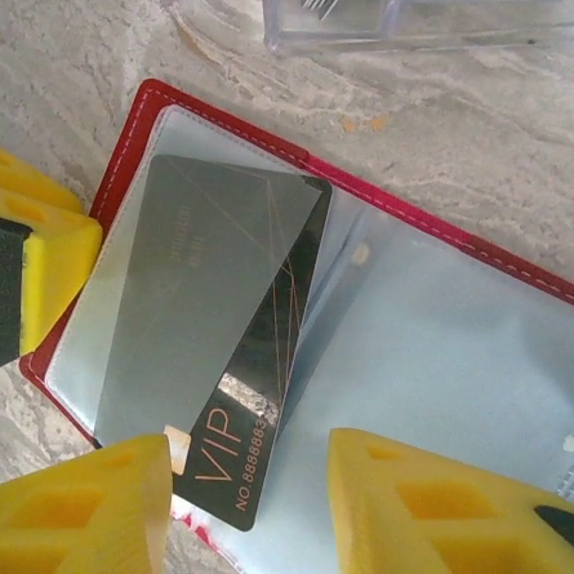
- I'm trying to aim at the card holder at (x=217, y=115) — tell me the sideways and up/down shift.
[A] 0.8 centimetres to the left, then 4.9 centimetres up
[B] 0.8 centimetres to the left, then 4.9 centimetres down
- A
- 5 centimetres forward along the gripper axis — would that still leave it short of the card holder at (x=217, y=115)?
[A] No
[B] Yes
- B
